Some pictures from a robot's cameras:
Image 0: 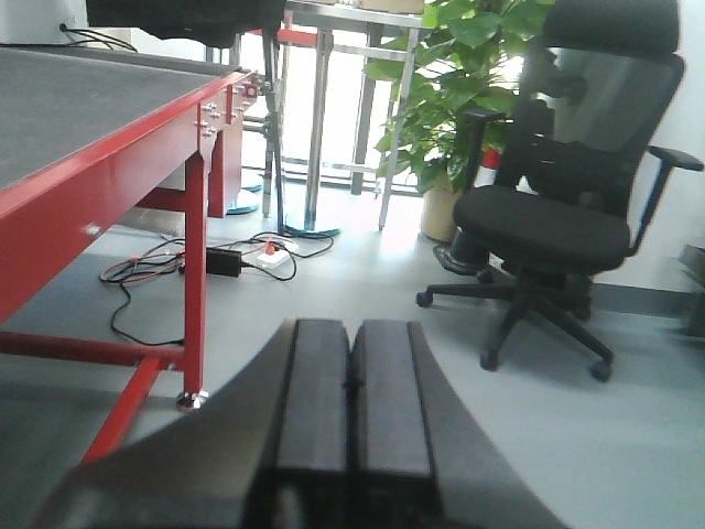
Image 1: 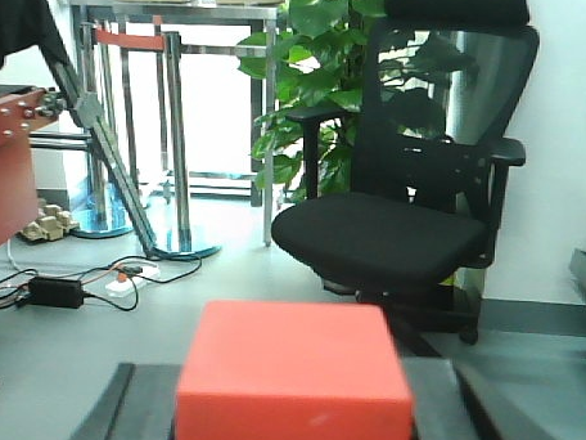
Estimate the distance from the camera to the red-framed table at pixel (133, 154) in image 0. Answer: 71.9 centimetres.
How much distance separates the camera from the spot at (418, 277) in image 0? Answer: 218.9 centimetres.
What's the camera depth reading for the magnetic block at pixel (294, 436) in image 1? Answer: 8.1 centimetres.
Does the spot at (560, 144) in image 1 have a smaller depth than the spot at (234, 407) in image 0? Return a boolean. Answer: False
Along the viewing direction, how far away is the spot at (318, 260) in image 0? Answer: 222.9 centimetres.
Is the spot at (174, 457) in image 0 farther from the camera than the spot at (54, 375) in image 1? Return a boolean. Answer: False
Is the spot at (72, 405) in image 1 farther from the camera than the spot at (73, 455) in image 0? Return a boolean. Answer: True
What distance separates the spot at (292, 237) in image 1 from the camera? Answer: 164.9 centimetres.
